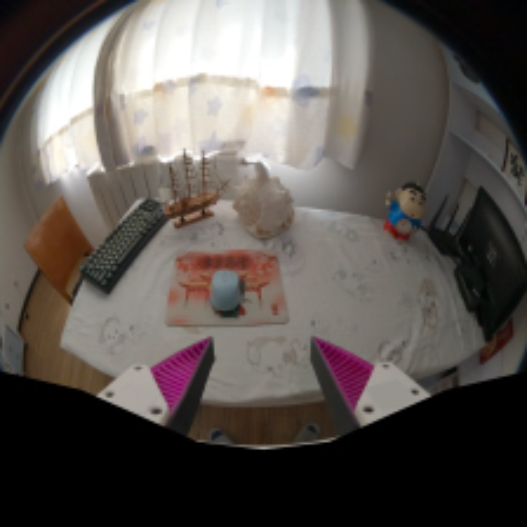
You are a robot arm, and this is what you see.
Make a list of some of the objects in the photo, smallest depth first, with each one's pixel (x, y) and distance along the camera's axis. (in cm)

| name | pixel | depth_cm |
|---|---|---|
| blue computer mouse | [227, 290] | 40.3 |
| black keyboard | [109, 262] | 41.8 |
| red mouse pad | [187, 299] | 42.3 |
| white conch shell | [262, 203] | 53.1 |
| wooden model ship | [194, 191] | 53.1 |
| cartoon boy figurine | [405, 212] | 55.1 |
| white radiator | [114, 194] | 78.5 |

